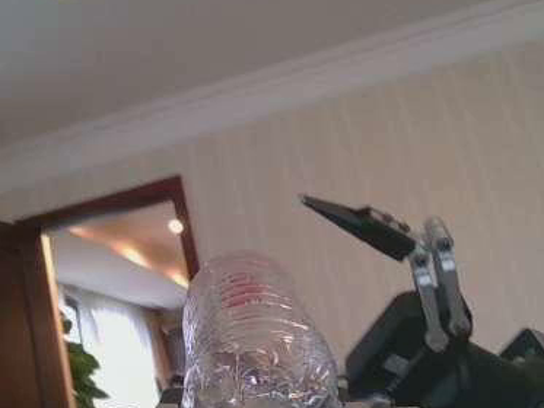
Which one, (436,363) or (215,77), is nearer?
(436,363)

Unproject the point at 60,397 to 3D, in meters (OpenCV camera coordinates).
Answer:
(-1.044, 0.952, 2.682)

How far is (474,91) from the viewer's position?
272.2 cm

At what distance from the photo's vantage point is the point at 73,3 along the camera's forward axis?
6.939 ft

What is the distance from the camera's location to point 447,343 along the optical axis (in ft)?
0.945

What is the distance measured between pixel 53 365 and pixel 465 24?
253.3cm

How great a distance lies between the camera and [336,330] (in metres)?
2.569

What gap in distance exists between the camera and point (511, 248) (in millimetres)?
2550

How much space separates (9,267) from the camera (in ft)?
8.603

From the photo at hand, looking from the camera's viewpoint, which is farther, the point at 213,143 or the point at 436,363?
the point at 213,143

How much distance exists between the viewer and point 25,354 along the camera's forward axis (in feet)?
8.285

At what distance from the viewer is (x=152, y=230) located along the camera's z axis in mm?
2919

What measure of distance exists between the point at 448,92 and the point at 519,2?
1.640 ft

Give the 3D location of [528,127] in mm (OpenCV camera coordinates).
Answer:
(1115, -326, 2652)

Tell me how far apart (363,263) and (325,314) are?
287 millimetres

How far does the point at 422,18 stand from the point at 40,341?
7.689 ft

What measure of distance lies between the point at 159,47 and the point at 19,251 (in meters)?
1.198

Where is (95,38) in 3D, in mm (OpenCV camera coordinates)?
(-708, -659, 2328)

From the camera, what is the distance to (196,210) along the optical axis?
9.151 ft

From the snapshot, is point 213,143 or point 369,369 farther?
point 213,143

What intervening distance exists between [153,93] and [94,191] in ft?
1.886
